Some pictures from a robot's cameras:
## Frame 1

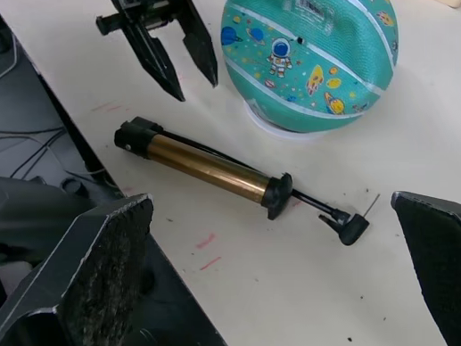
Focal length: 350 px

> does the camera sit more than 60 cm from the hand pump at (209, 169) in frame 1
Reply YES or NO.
NO
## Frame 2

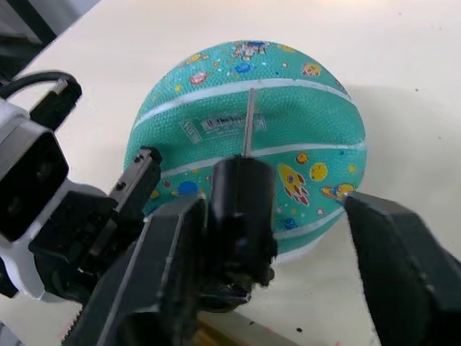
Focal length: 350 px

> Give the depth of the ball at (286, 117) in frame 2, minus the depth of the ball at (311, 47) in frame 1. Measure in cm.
-10.6
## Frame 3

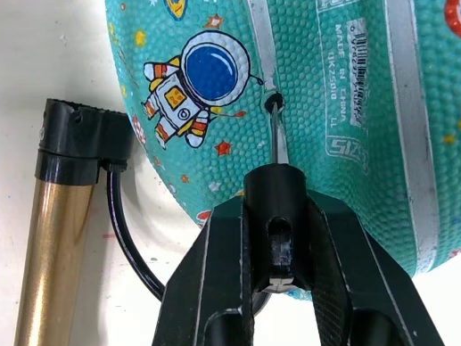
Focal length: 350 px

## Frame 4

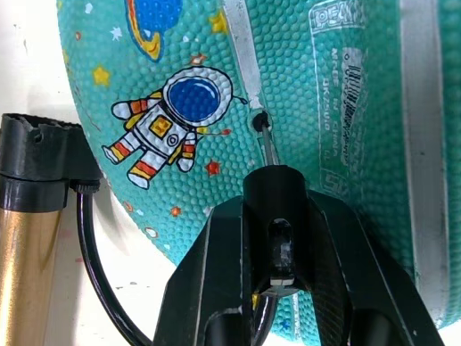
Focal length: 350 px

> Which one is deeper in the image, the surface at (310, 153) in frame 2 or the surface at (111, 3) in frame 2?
surface at (111, 3) in frame 2
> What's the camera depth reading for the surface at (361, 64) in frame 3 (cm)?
9.2
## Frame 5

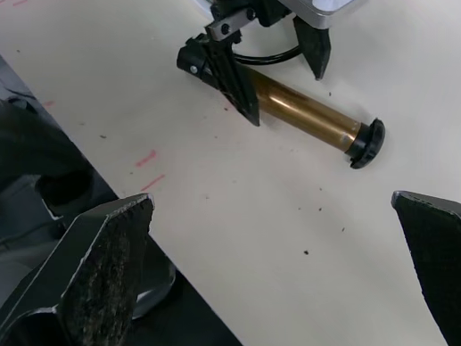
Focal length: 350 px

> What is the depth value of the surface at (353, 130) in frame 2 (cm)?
21.5
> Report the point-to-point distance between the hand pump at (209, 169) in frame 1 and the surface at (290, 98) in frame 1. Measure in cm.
10.2
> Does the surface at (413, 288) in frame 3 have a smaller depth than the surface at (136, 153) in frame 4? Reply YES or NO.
YES
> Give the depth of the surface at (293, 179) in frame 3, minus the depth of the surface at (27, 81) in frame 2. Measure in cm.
-9.1
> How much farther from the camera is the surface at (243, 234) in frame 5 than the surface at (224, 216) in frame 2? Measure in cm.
18.1
